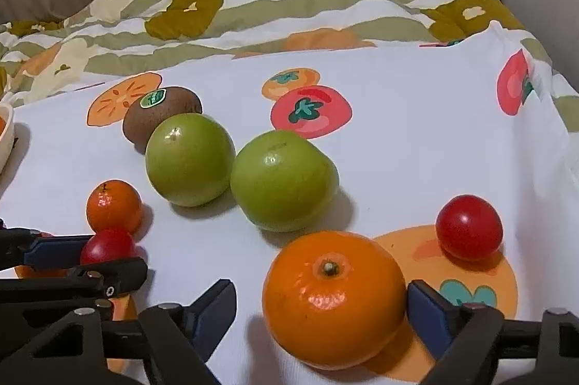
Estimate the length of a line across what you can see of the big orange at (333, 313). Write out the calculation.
Physical size ≈ 5.4 cm
Opposite edges: (333, 231), (333, 369)
Apparent size = 369 - 231 = 138 px
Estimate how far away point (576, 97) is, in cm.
47.0
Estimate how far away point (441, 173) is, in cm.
22.4
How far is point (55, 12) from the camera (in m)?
1.25
